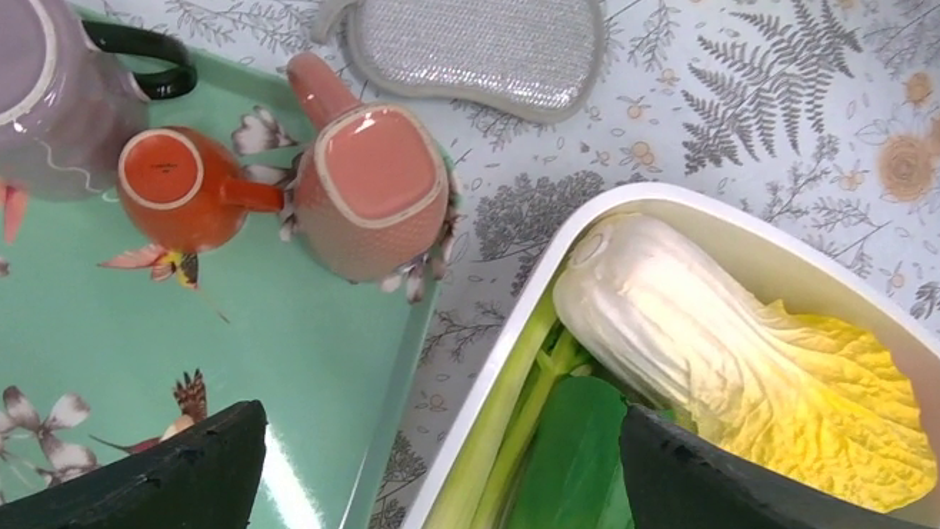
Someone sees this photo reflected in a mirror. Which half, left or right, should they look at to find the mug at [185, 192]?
right
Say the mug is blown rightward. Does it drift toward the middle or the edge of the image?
the middle
